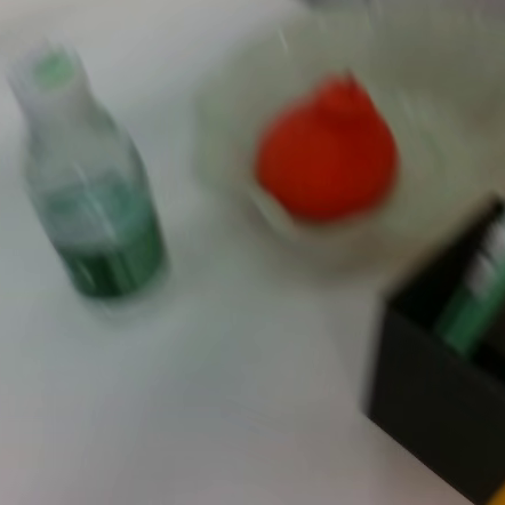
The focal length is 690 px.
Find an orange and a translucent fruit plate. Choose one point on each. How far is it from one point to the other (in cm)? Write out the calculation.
Orange: pixel (325, 162), depth ≈ 39.3 cm
Translucent fruit plate: pixel (227, 117), depth ≈ 47.5 cm
Offset across the image ≈ 6.1 cm
Depth offset = 47.5 − 39.3 = 8.2 cm
Total distance = √(offset across the image² + depth offset²) = √(6.1² + 8.2²) = 10.2 cm
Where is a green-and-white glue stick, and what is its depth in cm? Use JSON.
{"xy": [479, 293], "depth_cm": 24.8}
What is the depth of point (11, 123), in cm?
52.8
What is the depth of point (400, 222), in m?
0.41
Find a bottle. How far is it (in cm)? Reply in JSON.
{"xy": [88, 201], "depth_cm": 32.9}
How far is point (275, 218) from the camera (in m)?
0.41
